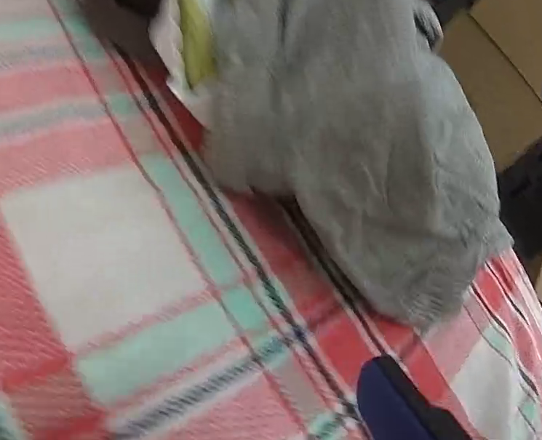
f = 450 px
- the surface at <230, 230> observed depth: 0.240 metres
- the surface at <275, 178> to the surface at <474, 258> straight line: 0.129 metres
- 3D dist the surface at <477, 385> to the surface at <33, 302>: 0.293 metres
